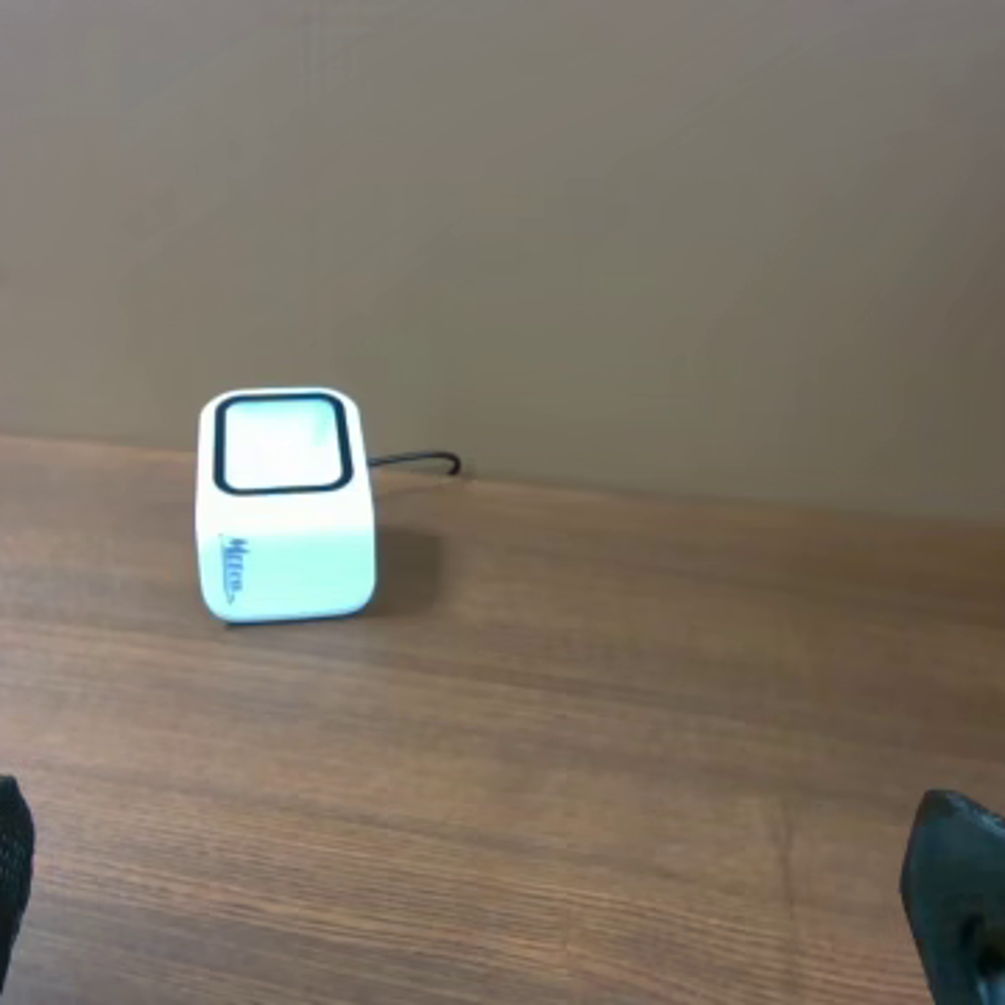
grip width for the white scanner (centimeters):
8.8
